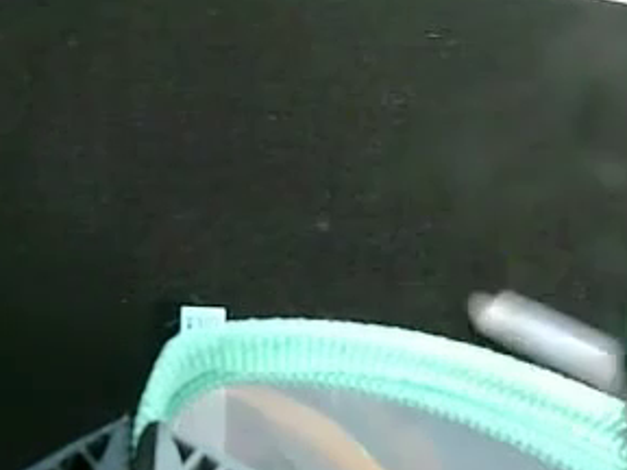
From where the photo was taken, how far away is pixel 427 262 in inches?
12.31

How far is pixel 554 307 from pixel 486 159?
0.171ft

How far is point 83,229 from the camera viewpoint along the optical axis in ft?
0.969

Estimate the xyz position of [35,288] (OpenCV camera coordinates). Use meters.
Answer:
(-0.082, 0.016, 0.288)

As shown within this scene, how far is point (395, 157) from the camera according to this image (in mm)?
322

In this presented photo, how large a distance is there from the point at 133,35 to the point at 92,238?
0.225 ft

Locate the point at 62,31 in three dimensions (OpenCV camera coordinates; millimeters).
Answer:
(-80, -65, 312)

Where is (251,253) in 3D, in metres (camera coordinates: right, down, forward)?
(-0.019, 0.006, 0.303)

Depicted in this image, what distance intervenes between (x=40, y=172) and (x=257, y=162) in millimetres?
68

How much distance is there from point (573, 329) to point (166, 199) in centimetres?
13.1

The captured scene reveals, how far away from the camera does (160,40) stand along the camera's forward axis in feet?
1.042

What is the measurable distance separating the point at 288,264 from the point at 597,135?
0.112 meters

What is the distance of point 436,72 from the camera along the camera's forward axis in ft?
1.091

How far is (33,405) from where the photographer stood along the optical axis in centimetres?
27.8

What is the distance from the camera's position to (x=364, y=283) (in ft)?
1.007

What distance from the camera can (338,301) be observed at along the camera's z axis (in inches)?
11.95

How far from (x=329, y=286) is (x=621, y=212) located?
0.098 m

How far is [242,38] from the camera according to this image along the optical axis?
12.71 inches
